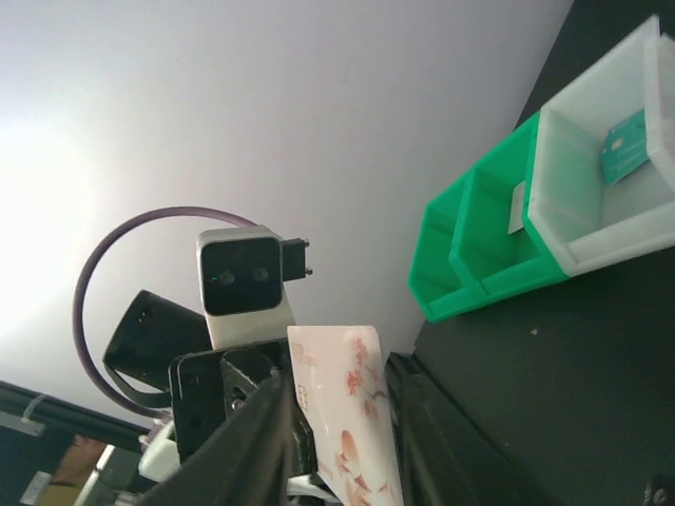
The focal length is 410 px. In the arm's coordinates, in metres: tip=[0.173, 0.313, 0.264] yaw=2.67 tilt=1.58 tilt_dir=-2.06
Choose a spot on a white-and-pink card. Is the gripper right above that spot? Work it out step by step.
White-and-pink card: pixel (339, 368)
Where the gripper would land: (367, 406)
Gap right in the picture ≈ -0.007 m
Gap up in the picture ≈ 0.019 m
Picture right, in the arm's axes = (cos(yaw), sin(yaw)) = (cos(2.67), sin(2.67)) = (-0.891, 0.454)
Picture up, in the arm's axes = (-sin(yaw), cos(yaw)) = (-0.454, -0.891)
Move = gap right × picture right + gap up × picture up = -0.007 × (-0.891, 0.454) + 0.019 × (-0.454, -0.891) = (-0.002, -0.020) m
New position = tip + move = (0.173, 0.313) + (-0.002, -0.020) = (0.171, 0.293) m
Distance to move = √((-0.002)² + (-0.020)²) = 0.02010 m
Lined up (within 0.02 m)? 0.02010 ≥ 0.02, so no
